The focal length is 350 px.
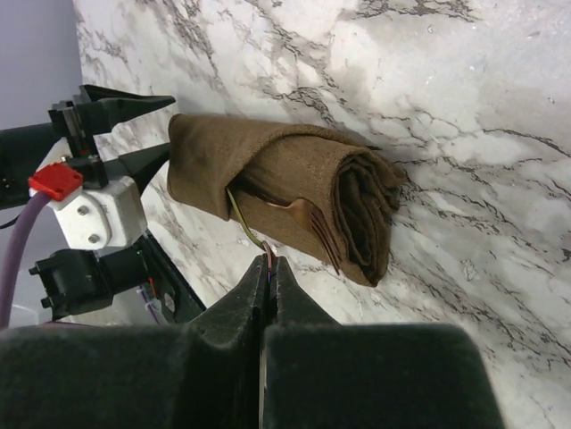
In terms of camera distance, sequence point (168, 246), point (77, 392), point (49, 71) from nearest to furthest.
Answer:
point (77, 392) → point (168, 246) → point (49, 71)

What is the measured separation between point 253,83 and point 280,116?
0.036 m

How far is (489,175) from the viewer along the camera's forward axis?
0.522ft

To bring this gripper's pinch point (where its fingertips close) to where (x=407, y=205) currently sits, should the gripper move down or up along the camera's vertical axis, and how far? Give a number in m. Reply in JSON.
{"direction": "up", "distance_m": 0.026}

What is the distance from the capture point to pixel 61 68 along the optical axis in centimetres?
57.5

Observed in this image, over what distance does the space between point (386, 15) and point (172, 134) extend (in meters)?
0.228

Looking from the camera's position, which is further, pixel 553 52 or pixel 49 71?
pixel 49 71

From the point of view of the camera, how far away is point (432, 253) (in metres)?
0.191

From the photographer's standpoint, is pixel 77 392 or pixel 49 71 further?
pixel 49 71

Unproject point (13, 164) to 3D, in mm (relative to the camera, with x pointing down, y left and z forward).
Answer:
(-36, 191, 240)

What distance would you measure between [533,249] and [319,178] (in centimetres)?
10.2

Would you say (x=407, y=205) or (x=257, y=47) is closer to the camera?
(x=407, y=205)

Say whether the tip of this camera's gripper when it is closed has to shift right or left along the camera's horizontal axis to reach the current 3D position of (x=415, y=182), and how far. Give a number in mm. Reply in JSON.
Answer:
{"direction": "right", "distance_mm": 74}

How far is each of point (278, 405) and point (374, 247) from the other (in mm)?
184

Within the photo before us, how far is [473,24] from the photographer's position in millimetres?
147

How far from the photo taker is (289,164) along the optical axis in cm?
20.4

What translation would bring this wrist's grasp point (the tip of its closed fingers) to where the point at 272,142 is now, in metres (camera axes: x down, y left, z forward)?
(-0.065, 0.004, 0.064)

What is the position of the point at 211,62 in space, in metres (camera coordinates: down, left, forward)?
(-0.130, 0.065, 0.292)

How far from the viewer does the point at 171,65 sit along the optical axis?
34.1 centimetres

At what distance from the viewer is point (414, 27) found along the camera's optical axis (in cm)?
16.5

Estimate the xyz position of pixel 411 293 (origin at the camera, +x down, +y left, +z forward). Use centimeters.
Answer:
(4.6, -7.4, 20.9)

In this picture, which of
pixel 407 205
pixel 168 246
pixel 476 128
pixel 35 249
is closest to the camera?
pixel 476 128

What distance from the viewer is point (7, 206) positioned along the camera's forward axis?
25.2 centimetres

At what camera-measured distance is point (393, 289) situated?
21.8 centimetres

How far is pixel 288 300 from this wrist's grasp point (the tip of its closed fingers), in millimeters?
57

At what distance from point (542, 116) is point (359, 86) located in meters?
0.090

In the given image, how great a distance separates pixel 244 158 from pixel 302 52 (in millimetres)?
76
